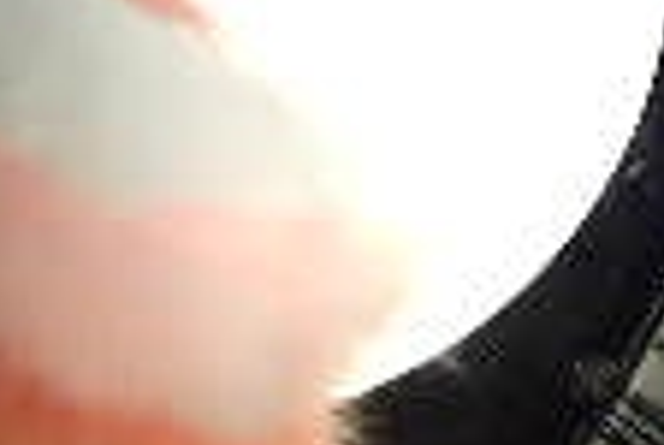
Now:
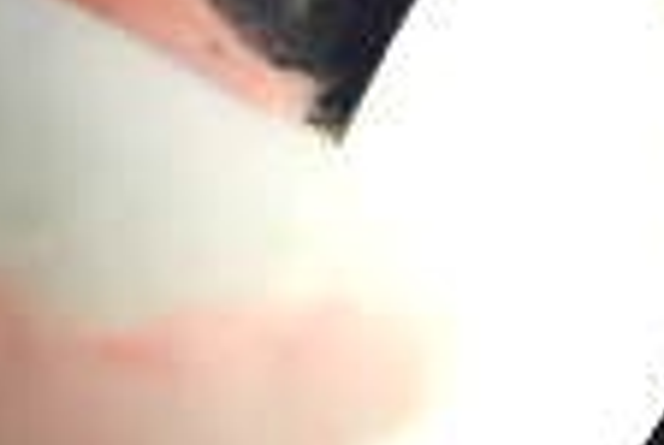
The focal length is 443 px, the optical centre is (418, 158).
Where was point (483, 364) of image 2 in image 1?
[323, 45]
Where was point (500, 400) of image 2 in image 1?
[350, 103]
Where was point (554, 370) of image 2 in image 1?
[428, 85]
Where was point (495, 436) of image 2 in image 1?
[344, 153]
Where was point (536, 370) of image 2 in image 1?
[401, 76]
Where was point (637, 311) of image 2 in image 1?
[548, 48]
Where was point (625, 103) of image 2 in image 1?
out of view
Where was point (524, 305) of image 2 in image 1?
out of view
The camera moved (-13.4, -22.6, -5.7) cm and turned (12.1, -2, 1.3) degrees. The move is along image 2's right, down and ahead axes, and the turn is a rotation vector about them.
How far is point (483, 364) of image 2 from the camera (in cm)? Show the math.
Same point in image 1: (323, 45)
Lens distortion: too large to triangulate
Depth ≈ 42.8 cm
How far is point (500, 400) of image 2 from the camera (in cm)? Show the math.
Same point in image 1: (350, 103)
Lens distortion: too large to triangulate
Depth ≈ 43.7 cm
